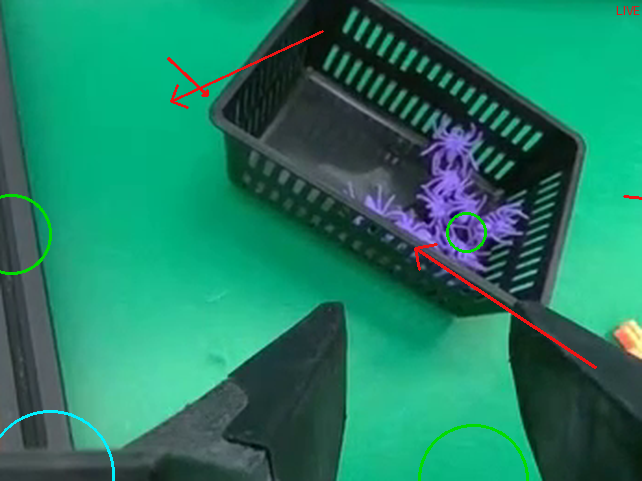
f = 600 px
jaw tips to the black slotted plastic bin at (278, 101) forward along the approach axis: 0.194 m.
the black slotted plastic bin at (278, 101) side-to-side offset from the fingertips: 0.057 m to the left.
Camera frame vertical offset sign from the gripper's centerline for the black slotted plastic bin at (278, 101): Up.
